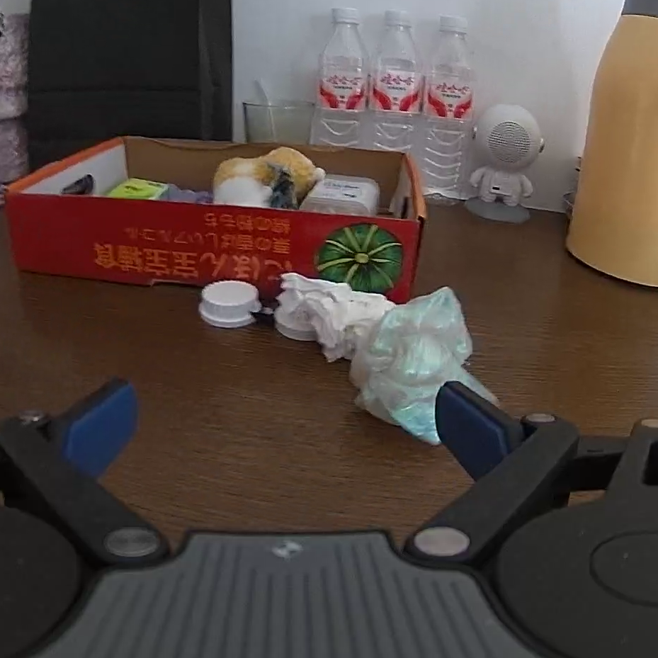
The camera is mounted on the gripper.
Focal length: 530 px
Let me check the distance from the yellow thermos seen at (649, 148) to the white cap seen at (228, 305). In centimetres, please.
Answer:
38 centimeters
Let me check the distance from the red cardboard box seen at (174, 248) to the crumpled pale plastic bag seen at (419, 355). In centimetres, please.
Answer:
20 centimeters
Let me check the distance from the small white speaker seen at (500, 163) to the plush toy seen at (266, 175). In centimetres, please.
Answer:
27 centimeters
